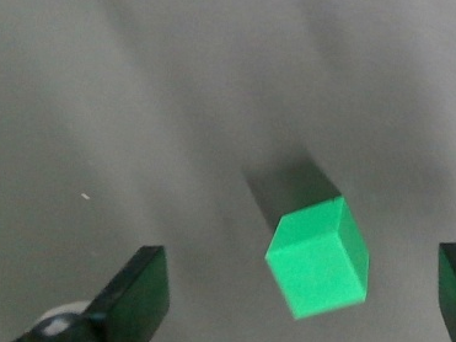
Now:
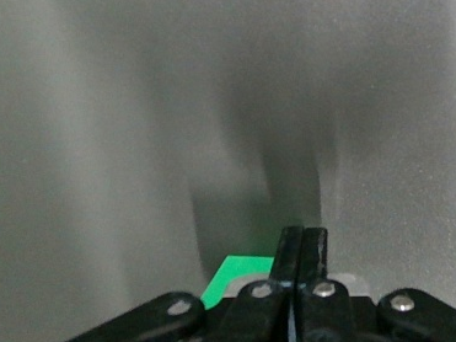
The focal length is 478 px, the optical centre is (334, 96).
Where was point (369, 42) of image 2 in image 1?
[337, 61]
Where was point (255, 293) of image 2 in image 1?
on the gripper
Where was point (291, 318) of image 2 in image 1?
on the gripper
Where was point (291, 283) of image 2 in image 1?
on the gripper
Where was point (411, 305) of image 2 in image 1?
on the gripper
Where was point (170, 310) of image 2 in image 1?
on the gripper
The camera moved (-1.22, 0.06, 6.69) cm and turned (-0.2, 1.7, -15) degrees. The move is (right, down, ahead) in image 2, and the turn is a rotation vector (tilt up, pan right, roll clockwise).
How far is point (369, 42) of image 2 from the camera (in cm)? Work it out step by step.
In image 1: (337, 61)
Lens distortion: small
Corrected for the turn = (337, 61) rotated by (0.2, -1.7, 15) degrees = (332, 59)
Parallax in x = 332 - 369 = -37 px
Pixels from centre = 332 - 334 = -2 px
Depth = (focal length * move right - pixels from centre * move ahead) / parallax = (478 * (-1.22) - (-2) * 6.69) / (-37) = (-583.16 - (-13.38)) / (-37) = -569.78 / (-37) = 15.4 cm
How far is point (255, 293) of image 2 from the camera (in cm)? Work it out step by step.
In image 1: it moves with the camera, so can't triangulate
Depth by eye: about 11.8 cm
